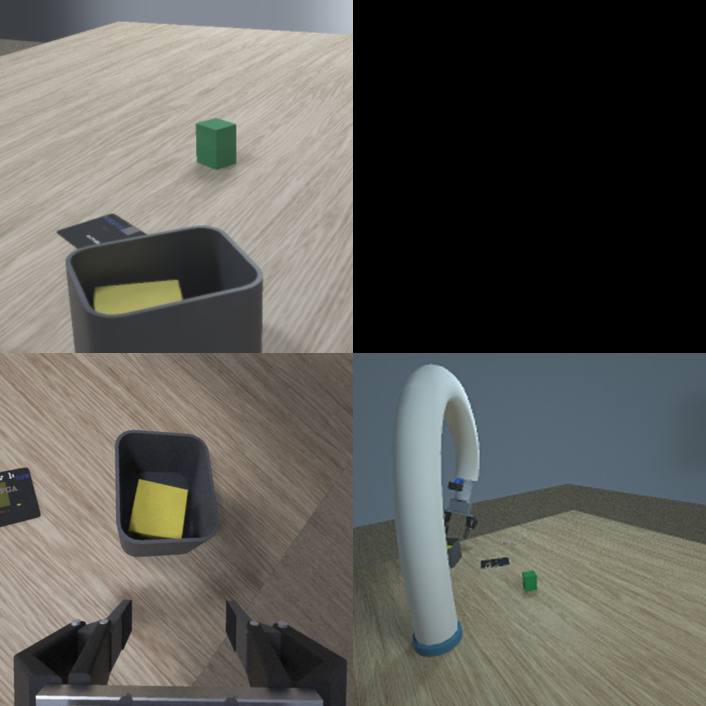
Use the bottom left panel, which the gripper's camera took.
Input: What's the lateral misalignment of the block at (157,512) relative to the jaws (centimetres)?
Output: left 1.8
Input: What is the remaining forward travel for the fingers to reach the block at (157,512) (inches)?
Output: 1.1
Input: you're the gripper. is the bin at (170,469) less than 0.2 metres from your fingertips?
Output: yes
